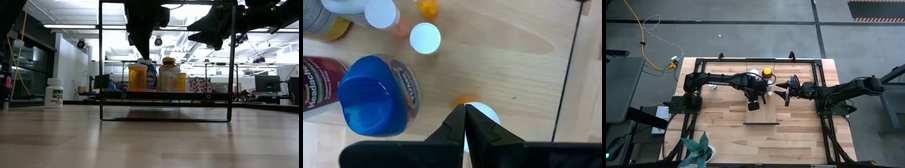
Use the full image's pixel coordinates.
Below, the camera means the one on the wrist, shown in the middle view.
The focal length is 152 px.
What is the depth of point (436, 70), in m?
0.197
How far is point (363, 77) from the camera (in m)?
0.100
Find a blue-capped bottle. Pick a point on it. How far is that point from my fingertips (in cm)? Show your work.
Where the fingertips would meet: at (467, 111), depth ≈ 11.0 cm
Blue-capped bottle: at (373, 100), depth ≈ 10.2 cm
Forward = object depth − fingertip depth = 10.2 − 11.0 = -0.8 cm
Right of the fingertips ≈ -6.4 cm
Down from the fingertips ≈ -0.9 cm
Distance = √(forward² + right² + down²) = √((-0.8)² + (-6.4)² + (-0.9)²) = 6.5 cm
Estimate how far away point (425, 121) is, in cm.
20.6
